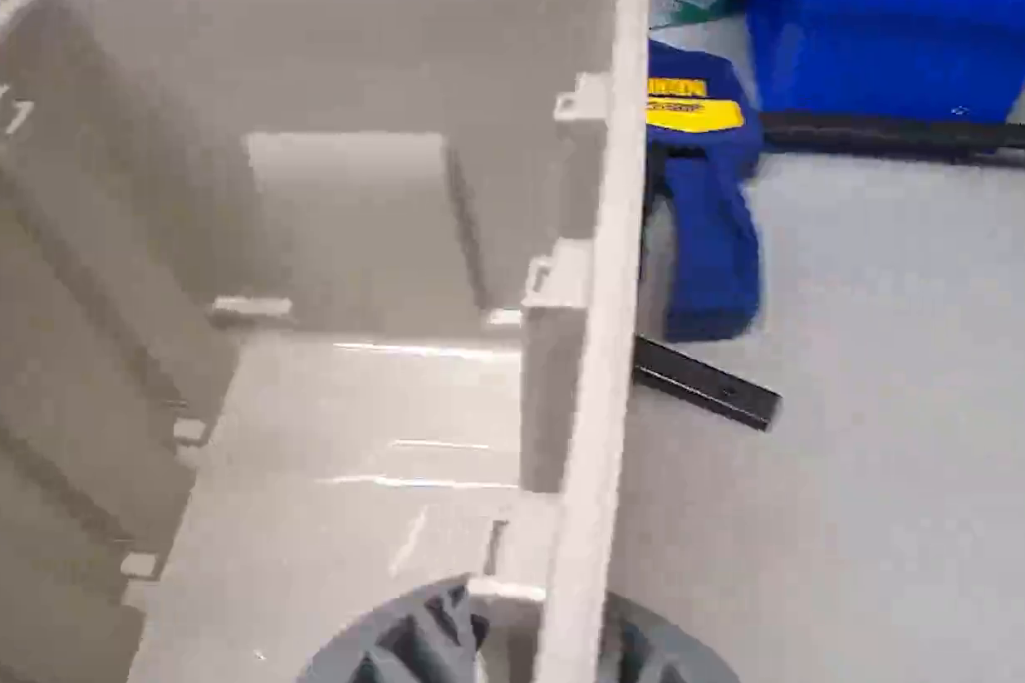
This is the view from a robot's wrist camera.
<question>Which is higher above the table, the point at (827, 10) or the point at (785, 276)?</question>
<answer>The point at (827, 10)</answer>
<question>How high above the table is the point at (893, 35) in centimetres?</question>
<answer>About 5.8 cm</answer>
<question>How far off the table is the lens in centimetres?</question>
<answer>About 21.6 cm</answer>
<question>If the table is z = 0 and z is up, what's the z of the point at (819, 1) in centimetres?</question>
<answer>About 7.0 cm</answer>
